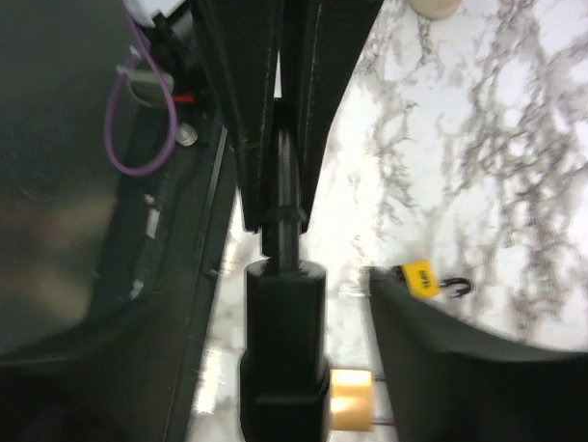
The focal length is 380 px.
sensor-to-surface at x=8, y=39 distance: 57.2 cm
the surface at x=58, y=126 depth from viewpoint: 53.6 cm
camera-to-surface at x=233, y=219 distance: 49.7 cm
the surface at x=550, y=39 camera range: 53.9 cm
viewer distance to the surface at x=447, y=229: 48.3 cm
